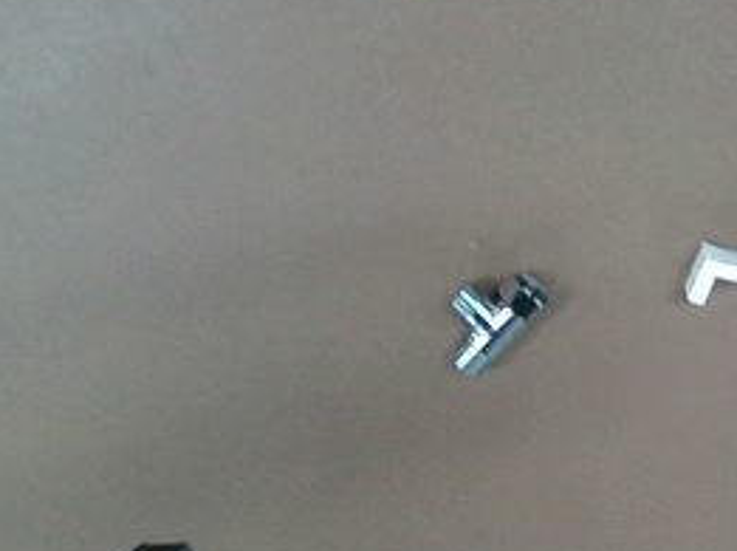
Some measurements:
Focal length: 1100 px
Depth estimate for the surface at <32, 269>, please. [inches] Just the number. 25.1
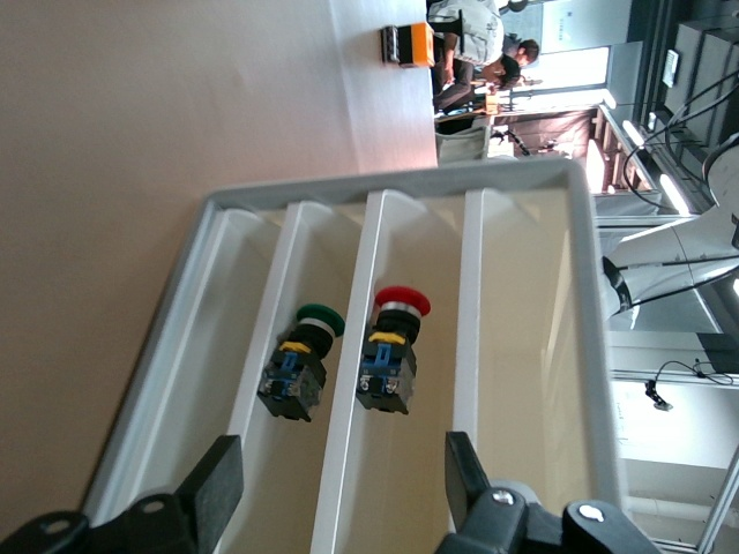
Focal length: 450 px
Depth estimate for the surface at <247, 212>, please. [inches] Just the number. 13.5
